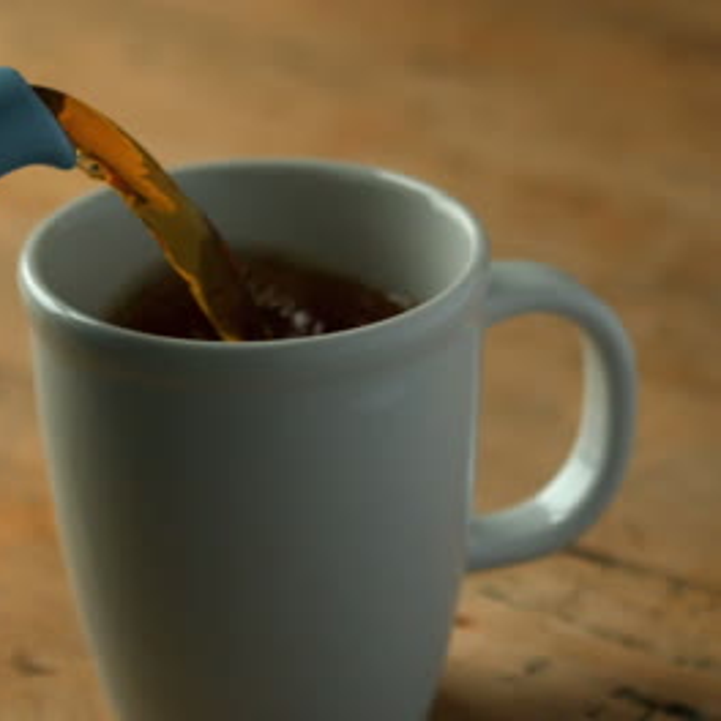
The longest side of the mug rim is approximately 0.08 m.
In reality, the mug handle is 0.04 m wide.
